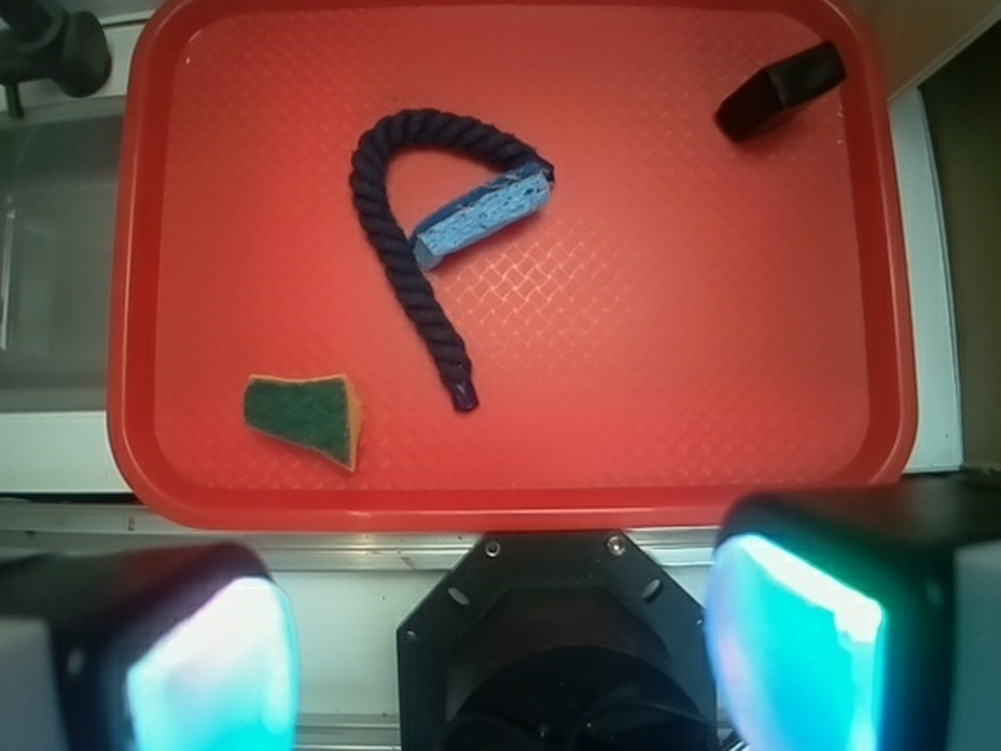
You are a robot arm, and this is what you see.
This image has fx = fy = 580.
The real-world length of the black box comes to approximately 6.4 centimetres.
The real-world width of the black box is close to 2.4 centimetres.
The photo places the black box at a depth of 25.9 centimetres.
